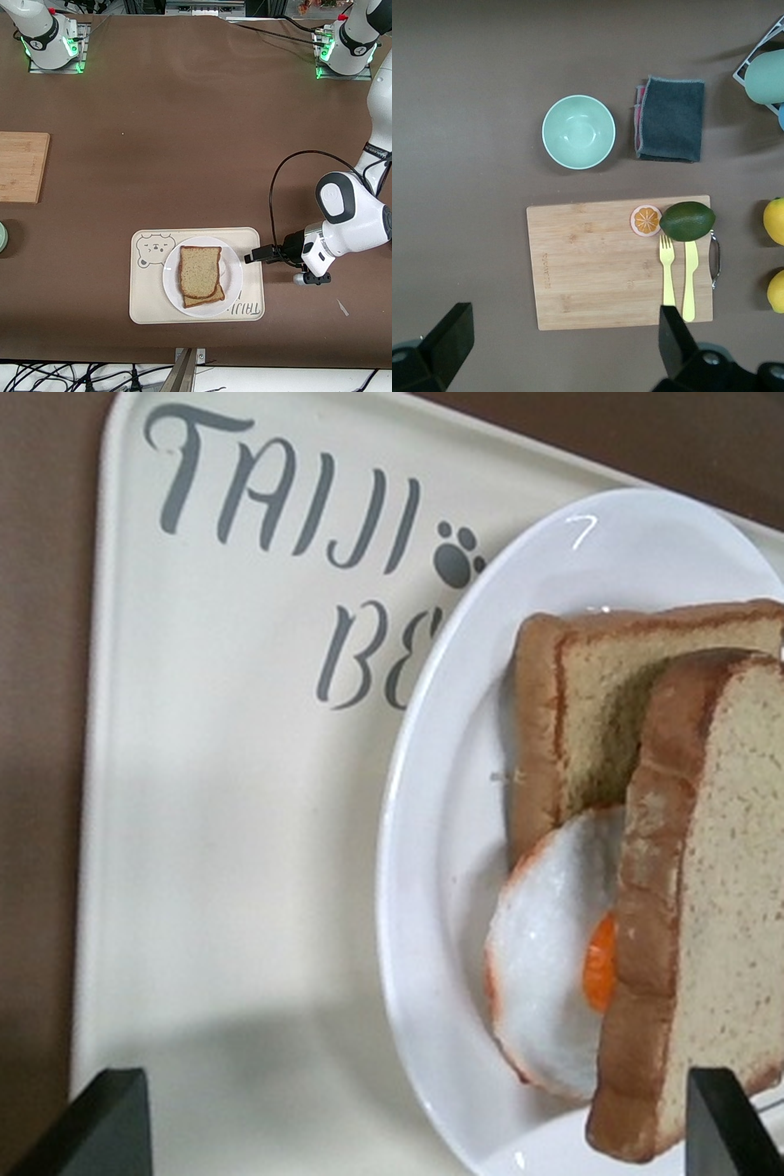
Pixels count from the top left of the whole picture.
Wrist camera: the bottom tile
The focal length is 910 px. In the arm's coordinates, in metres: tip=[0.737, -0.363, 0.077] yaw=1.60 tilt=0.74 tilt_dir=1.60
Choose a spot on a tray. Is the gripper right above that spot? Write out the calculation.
Tray: pixel (204, 781)
Where the gripper would land: (220, 980)
Gap right in the image ~ -0.002 m
Gap up in the image ~ 0.050 m
Image right, in the arm's axes = (cos(yaw), sin(yaw)) = (cos(1.60), sin(1.60)) = (-0.029, 1.000)
Image up, in the arm's axes = (-sin(yaw), cos(yaw)) = (-1.000, -0.029)
Move = gap right * image right + gap up * image up = -0.002 * (-0.029, 1.000) + 0.050 * (-1.000, -0.029) = (-0.050, -0.003) m
New position = tip + move = (0.737, -0.363) + (-0.050, -0.003) = (0.687, -0.366) m
Distance to move = sqrt((-0.050)**2 + (-0.003)**2) = 0.050 m
Lined up (within 0.02 m)? 0.050 >= 0.02, so no
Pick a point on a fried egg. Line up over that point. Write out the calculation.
Fried egg: pixel (546, 957)
Where the gripper would land: (220, 980)
Gap right in the image ~ 0.085 m
Gap up in the image ~ -0.006 m (measured in the arm's xy plane; from this camera angle, the point appears above the landing spot)
Image right, in the arm's axes = (cos(yaw), sin(yaw)) = (cos(1.60), sin(1.60)) = (-0.029, 1.000)
Image up, in the arm's axes = (-sin(yaw), cos(yaw)) = (-1.000, -0.029)
Move = gap right * image right + gap up * image up = 0.085 * (-0.029, 1.000) + (-0.006) * (-1.000, -0.029) = (0.004, 0.085) m
New position = tip + move = (0.737, -0.363) + (0.004, 0.085) = (0.741, -0.278) m
Distance to move = sqrt(0.004**2 + 0.085**2) = 0.085 m
Lined up already (within 0.02 m)? 0.085 >= 0.02, so no
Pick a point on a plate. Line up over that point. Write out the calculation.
Plate: pixel (450, 851)
Where the gripper would land: (220, 980)
Gap right in the image ~ 0.072 m
Gap up in the image ~ 0.022 m
Image right, in the arm's axes = (cos(yaw), sin(yaw)) = (cos(1.60), sin(1.60)) = (-0.029, 1.000)
Image up, in the arm's axes = (-sin(yaw), cos(yaw)) = (-1.000, -0.029)
Move = gap right * image right + gap up * image up = 0.072 * (-0.029, 1.000) + 0.022 * (-1.000, -0.029) = (-0.024, 0.071) m
New position = tip + move = (0.737, -0.363) + (-0.024, 0.071) = (0.713, -0.292) m
Distance to move = sqrt((-0.024)**2 + 0.071**2) = 0.075 m
Lined up already (within 0.02 m)? 0.075 >= 0.02, so no
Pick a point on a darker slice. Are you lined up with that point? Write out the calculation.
Darker slice: pixel (600, 692)
Where the gripper would land: (220, 980)
Gap right in the image ~ 0.104 m
Gap up in the image ~ 0.068 m
Image right, in the arm's axes = (cos(yaw), sin(yaw)) = (cos(1.60), sin(1.60)) = (-0.029, 1.000)
Image up, in the arm's axes = (-sin(yaw), cos(yaw)) = (-1.000, -0.029)
Move = gap right * image right + gap up * image up = 0.104 * (-0.029, 1.000) + 0.068 * (-1.000, -0.029) = (-0.071, 0.102) m
New position = tip + move = (0.737, -0.363) + (-0.071, 0.102) = (0.666, -0.261) m
Distance to move = sqrt((-0.071)**2 + 0.102**2) = 0.124 m
Lined up (within 0.02 m)? 0.124 >= 0.02, so no
